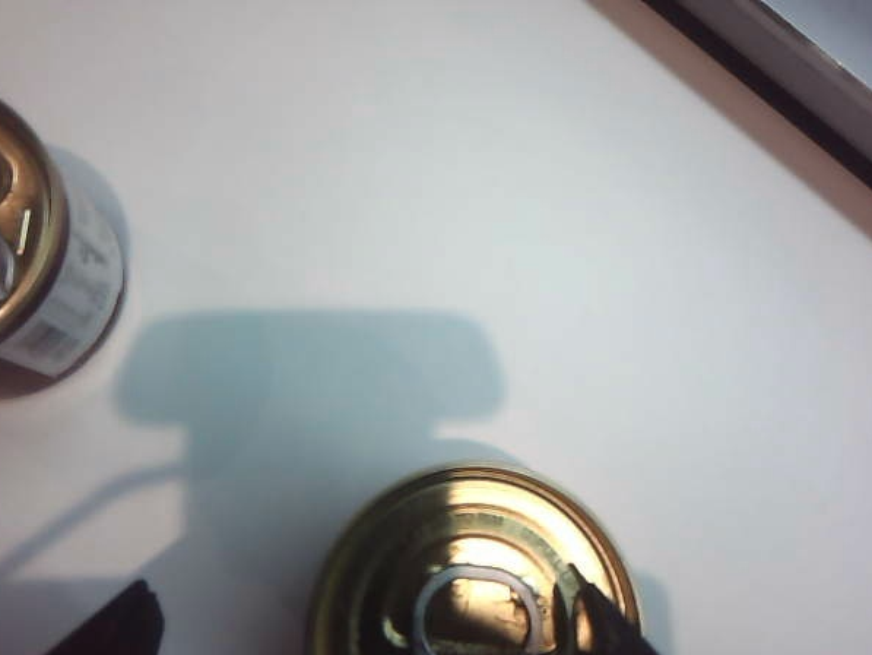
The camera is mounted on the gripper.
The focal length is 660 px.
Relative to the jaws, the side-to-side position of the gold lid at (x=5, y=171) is 0.07 m left.
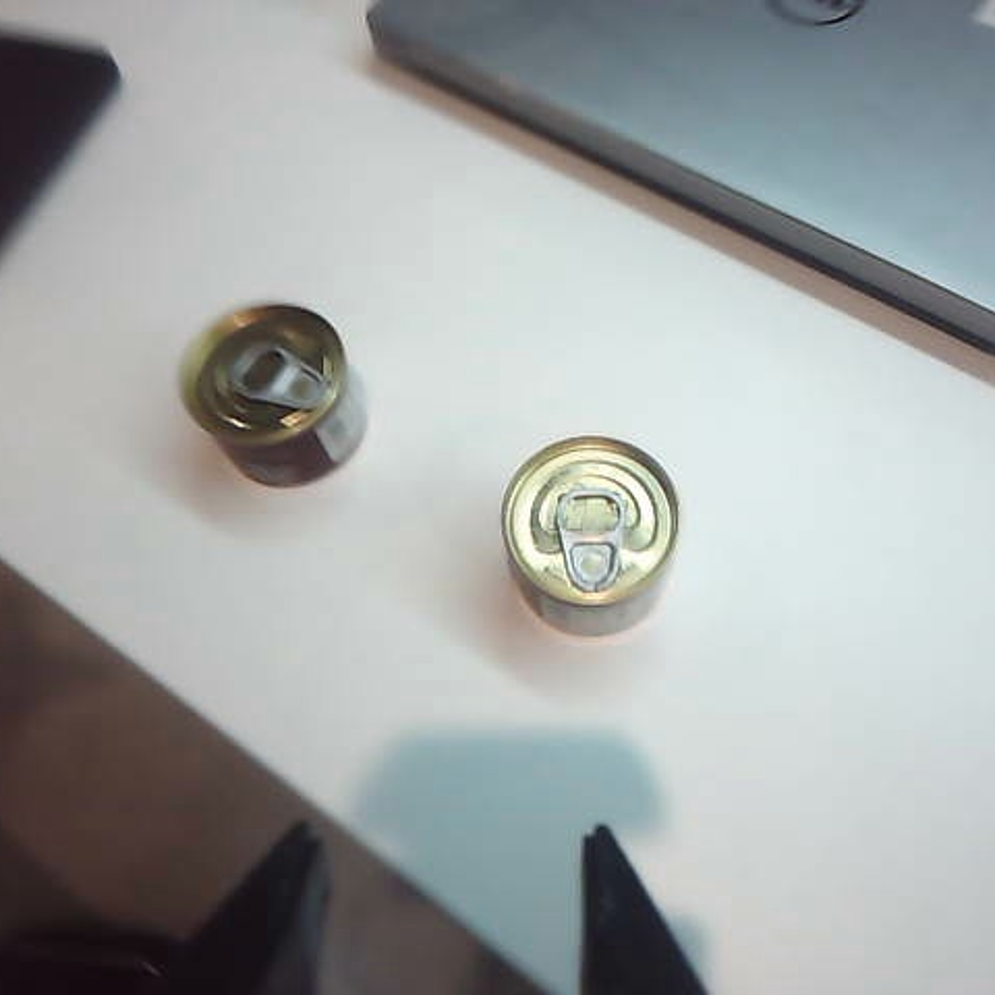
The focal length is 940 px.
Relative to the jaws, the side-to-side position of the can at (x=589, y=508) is 0.02 m right.
